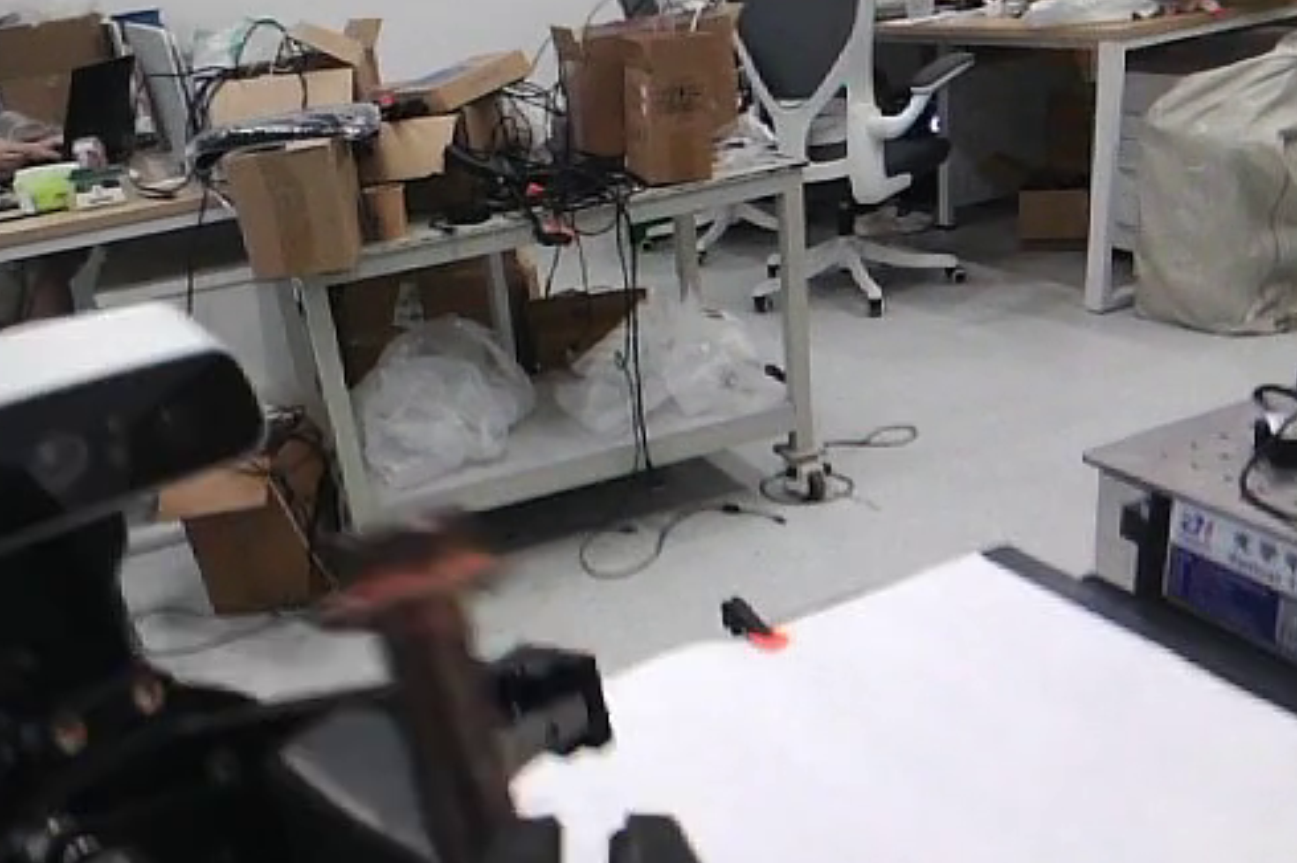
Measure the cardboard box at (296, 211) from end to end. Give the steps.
Actual size ≈ 21.5 cm
Opposite edges: (286, 147), (306, 273)
Size in the image = √((306 - 286)² + (273 - 147)²) = 128 px
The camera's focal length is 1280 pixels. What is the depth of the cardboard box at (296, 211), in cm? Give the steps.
Distance = focal length · actual size / size in the image = 1280 · 21.5 / 128 = 215.0 cm
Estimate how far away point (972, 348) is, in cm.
371.1
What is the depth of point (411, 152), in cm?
248.7
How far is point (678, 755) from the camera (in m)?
0.71
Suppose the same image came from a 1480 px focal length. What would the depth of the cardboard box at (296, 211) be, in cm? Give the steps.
Distance = focal length · actual size / size in the image = 1480 · 21.5 / 128 = 248.6 cm
